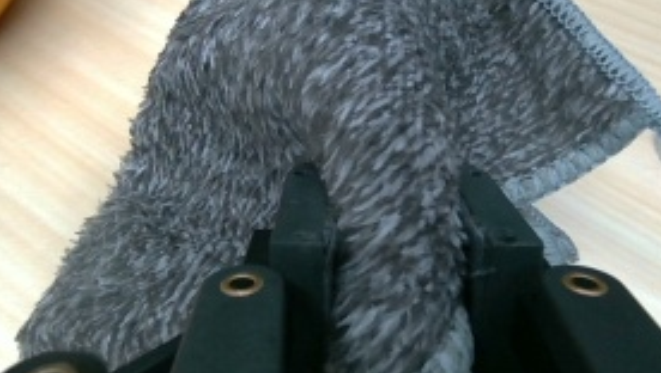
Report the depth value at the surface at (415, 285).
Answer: 77 millimetres
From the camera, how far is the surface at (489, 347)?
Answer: 78 millimetres
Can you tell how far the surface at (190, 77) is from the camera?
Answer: 125 millimetres
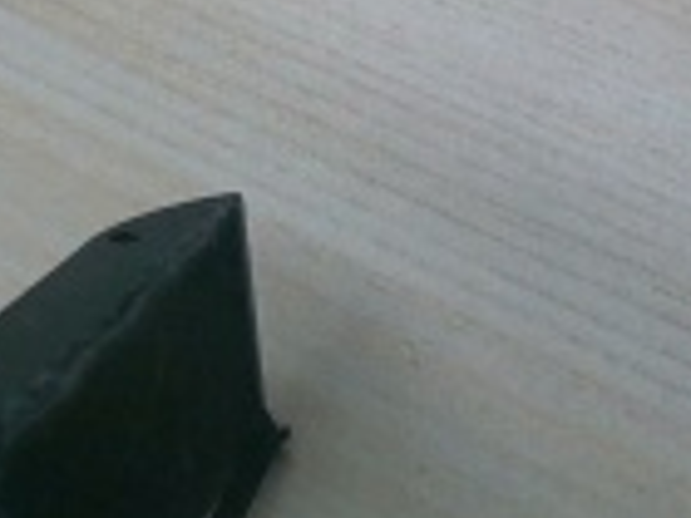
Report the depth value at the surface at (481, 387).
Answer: 104 millimetres
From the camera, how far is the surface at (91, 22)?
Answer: 133 millimetres
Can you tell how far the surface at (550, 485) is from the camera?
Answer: 99 millimetres
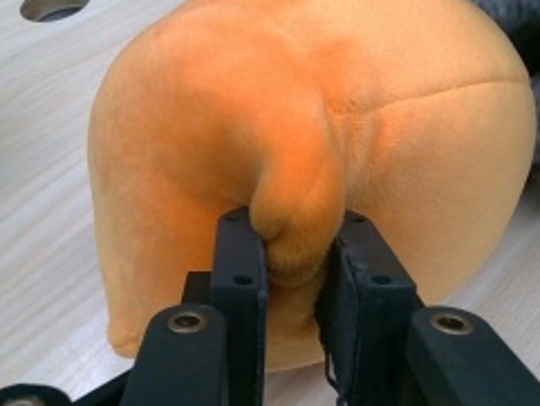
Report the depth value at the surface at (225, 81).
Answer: 86 millimetres
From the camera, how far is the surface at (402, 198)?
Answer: 99 millimetres
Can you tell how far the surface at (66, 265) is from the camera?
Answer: 201 millimetres
